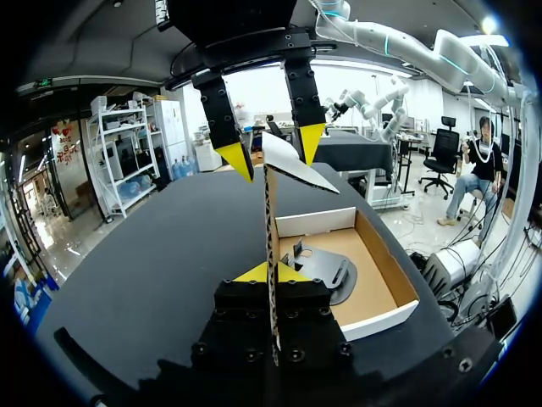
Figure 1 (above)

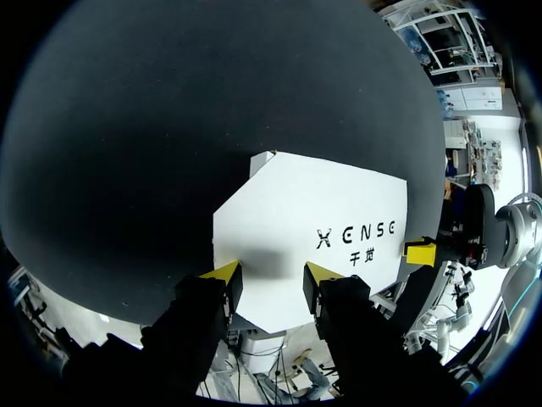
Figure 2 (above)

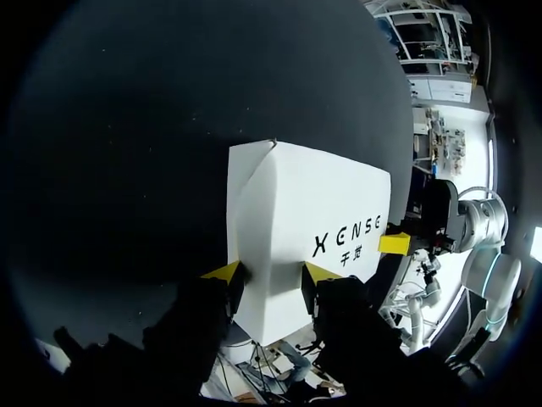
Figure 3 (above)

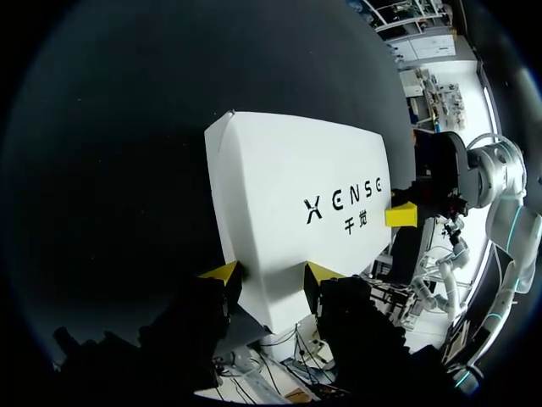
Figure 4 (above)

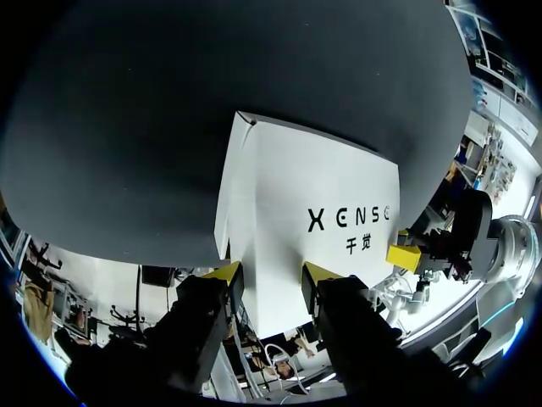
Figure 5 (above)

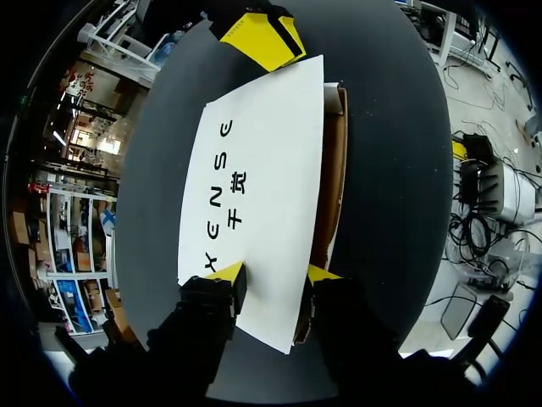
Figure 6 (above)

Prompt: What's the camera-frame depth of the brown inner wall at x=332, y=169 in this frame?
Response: It's roughly 134 mm from the lens.

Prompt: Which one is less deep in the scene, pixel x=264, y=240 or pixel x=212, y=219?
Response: The closer one is pixel x=264, y=240.

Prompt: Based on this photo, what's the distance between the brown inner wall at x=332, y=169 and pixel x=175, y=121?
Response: Roughly 278 mm.

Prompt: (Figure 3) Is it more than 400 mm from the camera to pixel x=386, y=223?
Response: no

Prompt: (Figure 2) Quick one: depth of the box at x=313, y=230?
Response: That's 138 mm.

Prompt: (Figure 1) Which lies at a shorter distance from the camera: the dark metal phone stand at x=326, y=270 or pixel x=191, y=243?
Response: I'd say the dark metal phone stand at x=326, y=270.

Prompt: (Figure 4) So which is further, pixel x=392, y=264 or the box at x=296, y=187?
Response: Looks like pixel x=392, y=264.

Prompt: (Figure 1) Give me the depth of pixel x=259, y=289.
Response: Estimated at 78 mm.

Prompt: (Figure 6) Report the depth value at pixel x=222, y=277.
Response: 87 mm.

